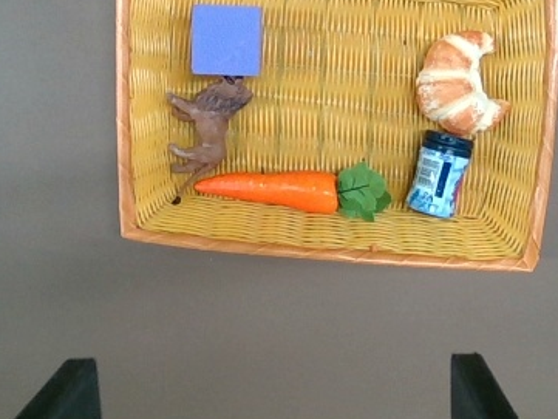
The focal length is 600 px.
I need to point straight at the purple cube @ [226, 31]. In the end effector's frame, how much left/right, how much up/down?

2.6 in to the left and 4.6 in up

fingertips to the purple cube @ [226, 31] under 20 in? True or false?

true

